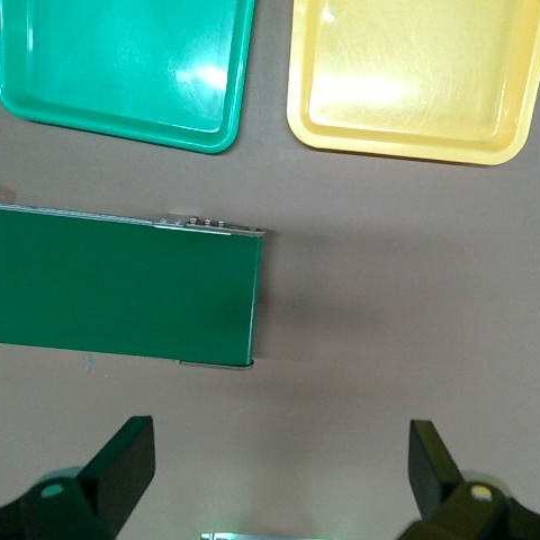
> Panning which way, right or left, would be a mistake if you want the yellow tray at column 428, row 79 centred in the shot?
left
> If the image were rotated by two quarter turns, would the yellow tray at column 428, row 79 sit on the right or left?
left
